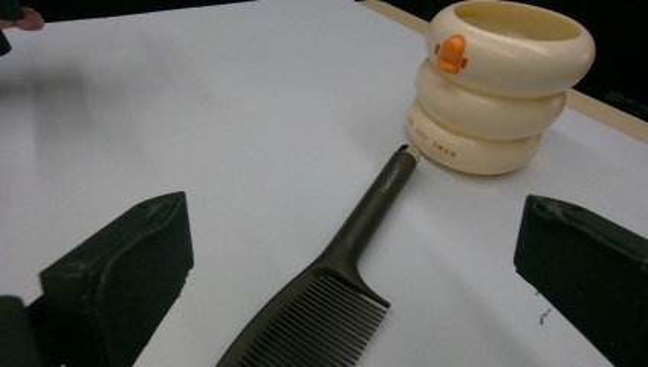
- I want to know how far the cream ringed cup located at (x=495, y=92) is from the camera.
- 20.1 centimeters.
- I want to know how far the dark comb located at (x=336, y=282) is from the camera.
- 17.1 centimeters.
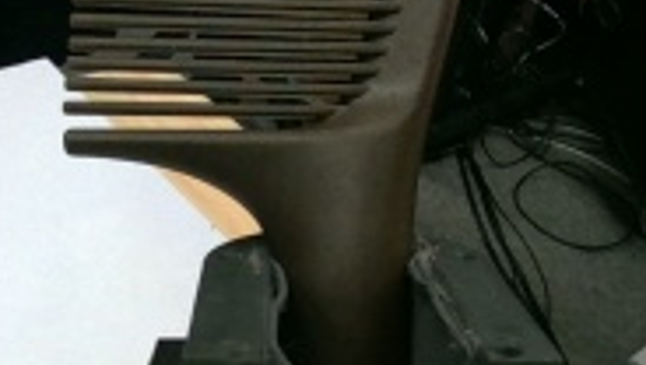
- I want to know how far the dark brown comb located at (x=331, y=135) is from the camera.
- 8.3 centimeters.
- I want to know how far point (x=542, y=1) is from the camera.
- 174.1 centimeters.
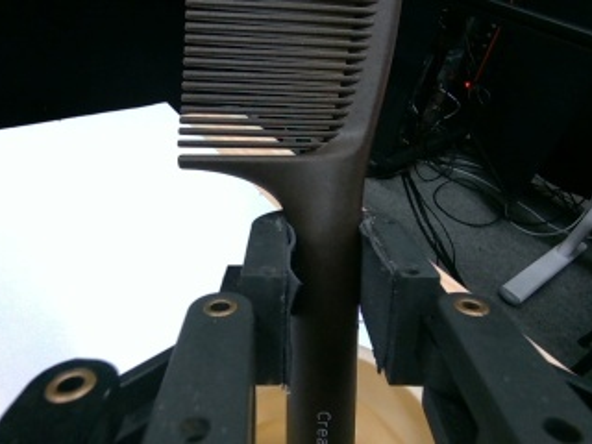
- I want to know how far the dark comb located at (x=333, y=232) is from the camera.
- 8.7 centimeters.
- I want to know how far point (x=12, y=111) is from the camera.
- 52.1 centimeters.
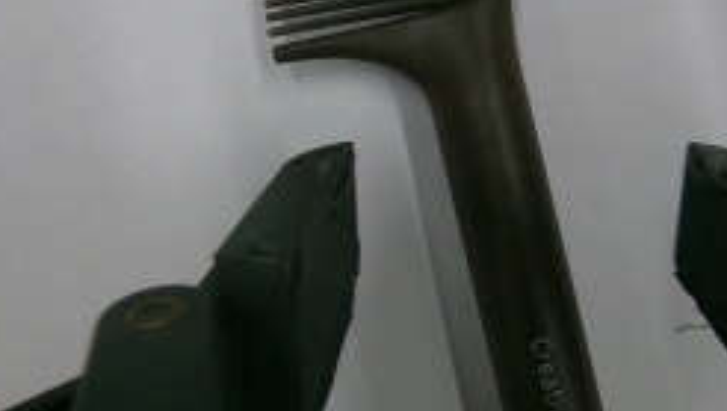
- I want to know how far point (x=577, y=240) is from the camera.
- 13.2 centimeters.
- I want to know how far point (x=137, y=31) is from the camera.
- 12.4 centimeters.
